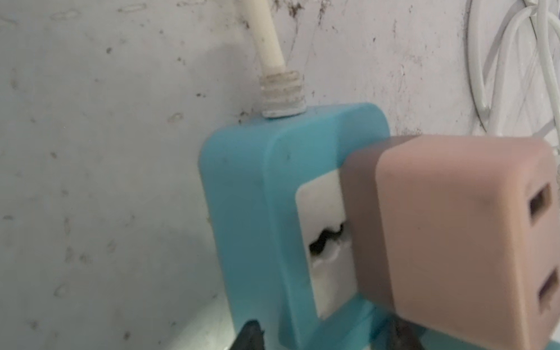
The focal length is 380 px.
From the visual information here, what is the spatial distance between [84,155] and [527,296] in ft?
0.331

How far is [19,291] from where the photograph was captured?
0.302 ft

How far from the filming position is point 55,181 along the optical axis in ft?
0.307

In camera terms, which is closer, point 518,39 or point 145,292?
point 145,292

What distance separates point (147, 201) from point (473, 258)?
8.0cm

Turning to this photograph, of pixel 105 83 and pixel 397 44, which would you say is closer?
pixel 105 83

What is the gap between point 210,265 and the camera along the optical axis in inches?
4.61

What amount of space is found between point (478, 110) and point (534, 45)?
12.7 cm

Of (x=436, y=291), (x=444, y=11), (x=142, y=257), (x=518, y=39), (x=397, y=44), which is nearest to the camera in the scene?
(x=436, y=291)

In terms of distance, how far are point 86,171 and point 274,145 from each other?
1.75 inches

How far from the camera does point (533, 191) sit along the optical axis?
7.2 centimetres

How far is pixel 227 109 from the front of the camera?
11.6cm

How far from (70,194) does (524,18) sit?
0.287 meters

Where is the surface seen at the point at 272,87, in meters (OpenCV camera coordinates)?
(-0.002, -0.025, 0.114)

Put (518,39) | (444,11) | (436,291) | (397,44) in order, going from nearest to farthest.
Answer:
1. (436,291)
2. (397,44)
3. (444,11)
4. (518,39)

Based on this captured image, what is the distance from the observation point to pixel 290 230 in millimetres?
95

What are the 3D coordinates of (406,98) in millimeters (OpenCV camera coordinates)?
(60, -34, 171)

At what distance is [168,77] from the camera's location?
106 millimetres

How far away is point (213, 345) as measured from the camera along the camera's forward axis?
120 mm

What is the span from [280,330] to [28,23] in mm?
88

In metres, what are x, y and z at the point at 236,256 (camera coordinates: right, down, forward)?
(-0.011, 0.020, 0.110)

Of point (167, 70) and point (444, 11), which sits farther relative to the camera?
point (444, 11)

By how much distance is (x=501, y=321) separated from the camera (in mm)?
76
